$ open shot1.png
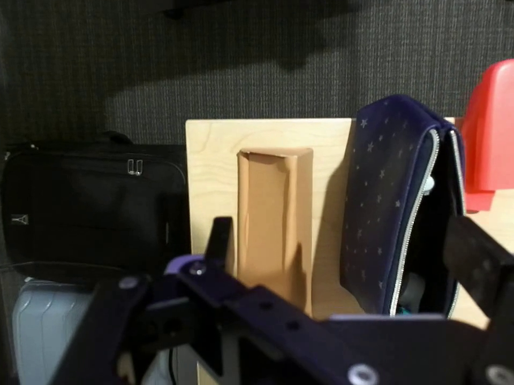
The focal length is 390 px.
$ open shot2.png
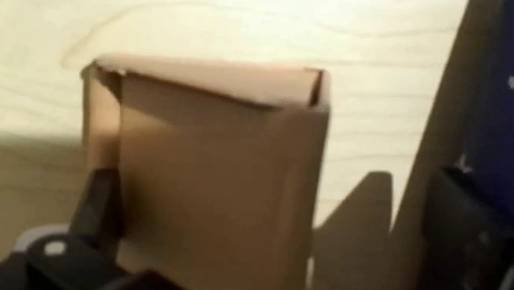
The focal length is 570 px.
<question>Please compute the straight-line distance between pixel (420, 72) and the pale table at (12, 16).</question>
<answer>11.9 cm</answer>
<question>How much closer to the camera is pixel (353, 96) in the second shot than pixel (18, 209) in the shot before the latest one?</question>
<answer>77.7 cm</answer>
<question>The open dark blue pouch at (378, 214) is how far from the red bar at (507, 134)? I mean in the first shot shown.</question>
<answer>14.0 cm</answer>
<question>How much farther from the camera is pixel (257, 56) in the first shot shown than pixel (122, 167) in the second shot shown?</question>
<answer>92.0 cm</answer>
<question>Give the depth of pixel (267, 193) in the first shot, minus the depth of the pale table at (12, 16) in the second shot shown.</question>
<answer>16.4 cm</answer>
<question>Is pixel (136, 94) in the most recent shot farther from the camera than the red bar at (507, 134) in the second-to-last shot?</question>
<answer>no</answer>
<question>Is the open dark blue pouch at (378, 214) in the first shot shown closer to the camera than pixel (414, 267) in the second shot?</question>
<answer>no</answer>
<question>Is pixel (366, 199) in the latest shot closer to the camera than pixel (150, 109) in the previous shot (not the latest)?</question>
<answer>yes</answer>
